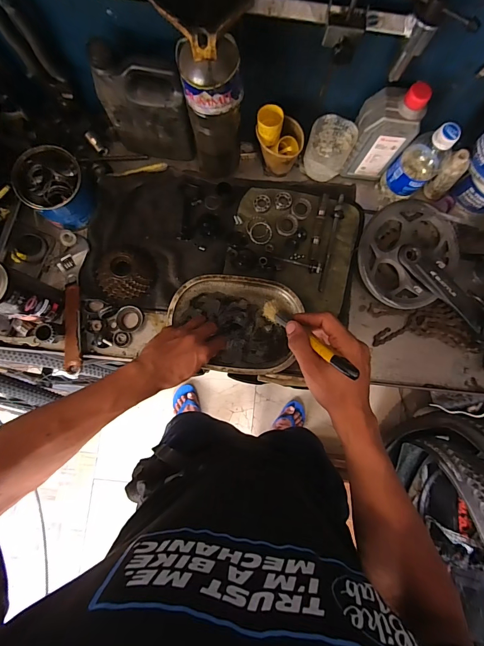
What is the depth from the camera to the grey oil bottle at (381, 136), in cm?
54.3
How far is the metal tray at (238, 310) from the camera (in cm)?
56.7
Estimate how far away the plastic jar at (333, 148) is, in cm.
58.5
